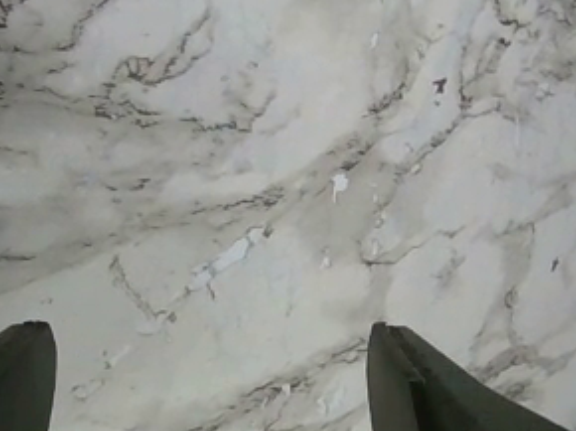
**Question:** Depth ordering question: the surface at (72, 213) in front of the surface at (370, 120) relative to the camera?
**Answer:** yes

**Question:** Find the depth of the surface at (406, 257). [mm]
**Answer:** 282

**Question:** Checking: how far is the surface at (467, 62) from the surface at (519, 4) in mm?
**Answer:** 27

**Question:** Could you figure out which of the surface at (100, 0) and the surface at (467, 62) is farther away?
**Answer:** surface at (467, 62)

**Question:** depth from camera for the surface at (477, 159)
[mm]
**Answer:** 285

